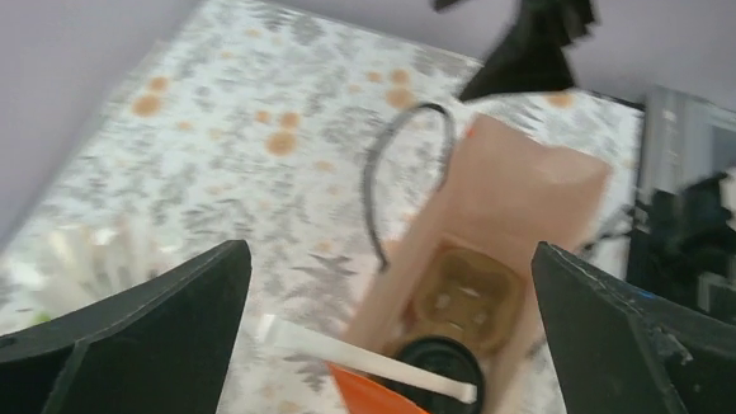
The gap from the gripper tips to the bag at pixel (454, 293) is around 44.3 centimeters.
